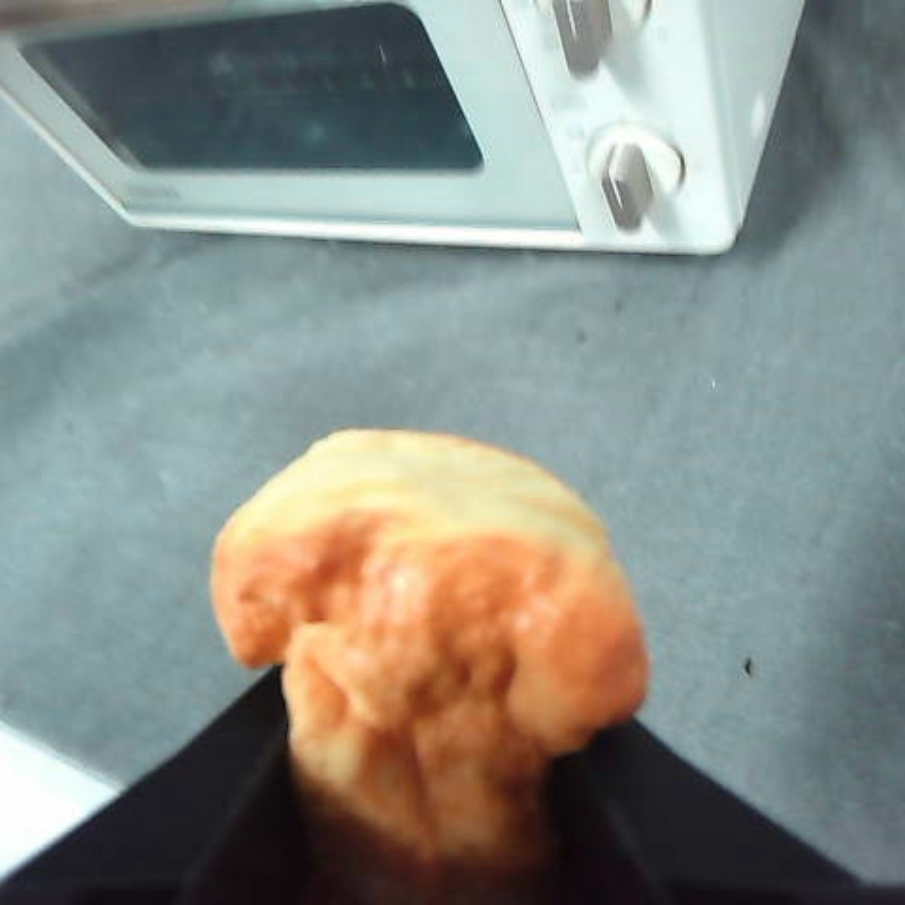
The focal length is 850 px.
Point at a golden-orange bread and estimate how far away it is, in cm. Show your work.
Pixel: (423, 625)
Opposite edges: (287, 716), (634, 606)
Size in the image = √((634 - 287)² + (716 - 606)²) = 364 px
Real size ≈ 3.7 cm
Depth = focal length × real size / size in the image = 850 × 3.7 / 364 = 8.6 cm
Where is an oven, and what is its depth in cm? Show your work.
Pixel: (368, 189)
Opposite edges: (34, 127), (770, 127)
Size in the image = 770 - 34 = 736 px
Real size ≈ 37.3 cm
Depth = focal length × real size / size in the image = 850 × 37.3 / 736 = 43.1 cm
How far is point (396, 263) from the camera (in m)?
0.460
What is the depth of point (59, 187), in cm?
62.5
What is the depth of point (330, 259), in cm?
48.1
